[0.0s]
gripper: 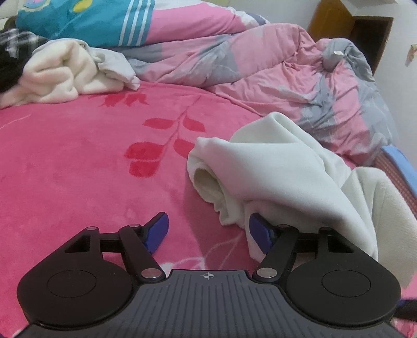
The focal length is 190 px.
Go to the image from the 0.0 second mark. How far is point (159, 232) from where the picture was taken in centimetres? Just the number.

12

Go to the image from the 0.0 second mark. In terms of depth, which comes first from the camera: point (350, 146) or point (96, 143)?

point (96, 143)

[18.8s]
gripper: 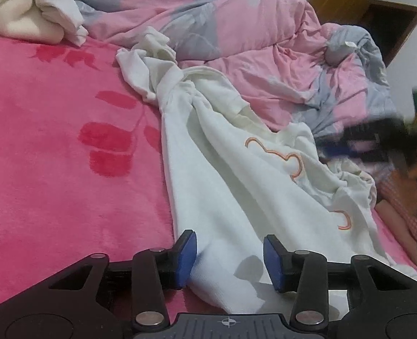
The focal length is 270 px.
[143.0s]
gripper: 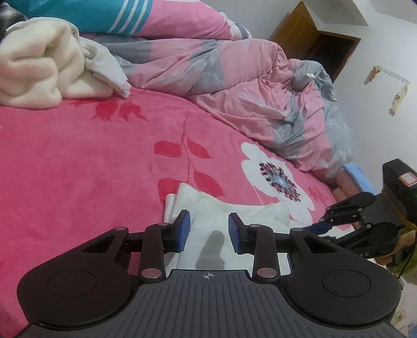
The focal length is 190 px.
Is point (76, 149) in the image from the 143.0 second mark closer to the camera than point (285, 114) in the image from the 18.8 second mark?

yes

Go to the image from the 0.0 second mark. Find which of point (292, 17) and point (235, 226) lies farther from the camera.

point (292, 17)

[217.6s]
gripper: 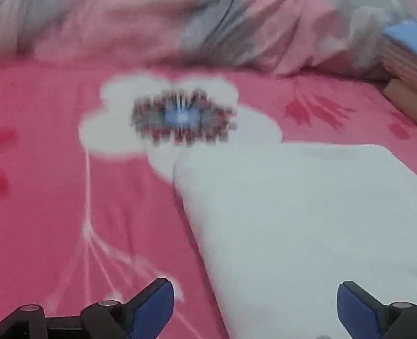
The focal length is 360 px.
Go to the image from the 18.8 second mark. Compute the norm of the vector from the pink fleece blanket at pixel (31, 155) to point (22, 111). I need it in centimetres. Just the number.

5

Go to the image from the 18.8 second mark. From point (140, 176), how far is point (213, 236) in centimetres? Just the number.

7

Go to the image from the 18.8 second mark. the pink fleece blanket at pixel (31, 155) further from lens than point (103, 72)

no

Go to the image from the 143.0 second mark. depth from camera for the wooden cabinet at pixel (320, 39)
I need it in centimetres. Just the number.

196

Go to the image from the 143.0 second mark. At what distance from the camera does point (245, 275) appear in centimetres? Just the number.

6

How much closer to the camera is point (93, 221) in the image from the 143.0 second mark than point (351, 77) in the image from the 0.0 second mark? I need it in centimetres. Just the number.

38

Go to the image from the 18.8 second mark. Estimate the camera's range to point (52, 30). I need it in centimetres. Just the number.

28

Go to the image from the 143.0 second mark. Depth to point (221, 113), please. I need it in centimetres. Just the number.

53

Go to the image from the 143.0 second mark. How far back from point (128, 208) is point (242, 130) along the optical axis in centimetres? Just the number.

38

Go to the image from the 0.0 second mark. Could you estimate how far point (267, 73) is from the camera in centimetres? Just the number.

54

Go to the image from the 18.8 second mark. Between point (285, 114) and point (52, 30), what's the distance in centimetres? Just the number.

46

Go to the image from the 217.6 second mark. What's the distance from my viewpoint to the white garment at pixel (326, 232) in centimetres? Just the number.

24

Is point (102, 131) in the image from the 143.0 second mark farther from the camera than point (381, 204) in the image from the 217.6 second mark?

no

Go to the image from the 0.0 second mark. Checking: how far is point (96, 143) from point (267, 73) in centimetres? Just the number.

53

